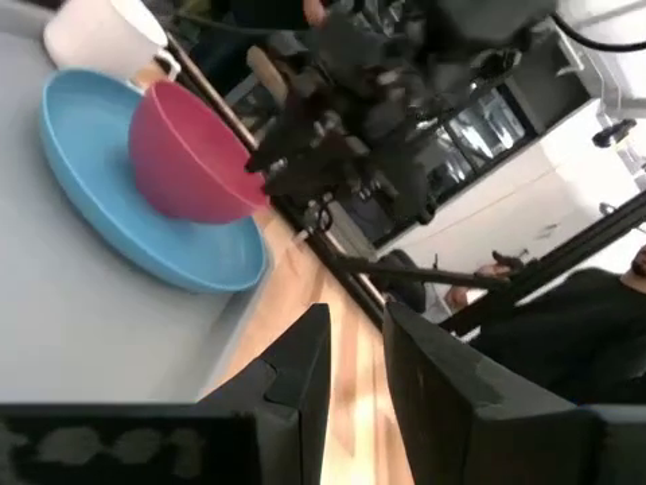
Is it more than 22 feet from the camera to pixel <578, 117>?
no
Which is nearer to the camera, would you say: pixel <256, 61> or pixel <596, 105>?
pixel <256, 61>
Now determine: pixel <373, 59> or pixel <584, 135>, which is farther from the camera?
pixel <584, 135>
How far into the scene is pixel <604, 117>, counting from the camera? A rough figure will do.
12 feet
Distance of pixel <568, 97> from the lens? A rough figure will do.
12 feet
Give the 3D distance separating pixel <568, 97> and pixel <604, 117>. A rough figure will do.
1 foot
